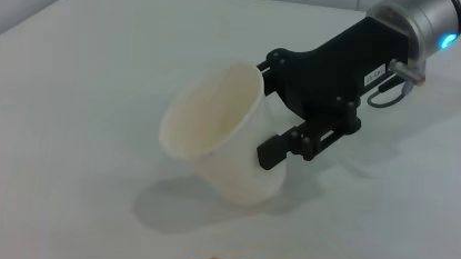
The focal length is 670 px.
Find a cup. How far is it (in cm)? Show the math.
Position in the image: (216, 125)
Edges: (203, 79), (235, 202)
Apparent size = √((235 − 203)² + (202 − 79)²) = 127 px
Physical size ≈ 8.7 cm
Depth = focal length × physical size / apparent size = 670 × 8.7 / 127 = 45.9 cm
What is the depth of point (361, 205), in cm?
50.3
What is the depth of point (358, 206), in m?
0.50
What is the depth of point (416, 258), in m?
0.45
